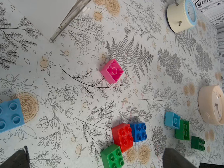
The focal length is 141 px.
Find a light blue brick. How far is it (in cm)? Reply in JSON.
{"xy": [6, 116], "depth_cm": 16.8}
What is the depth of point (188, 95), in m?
0.45
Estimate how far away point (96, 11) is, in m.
0.29
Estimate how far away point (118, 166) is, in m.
0.24
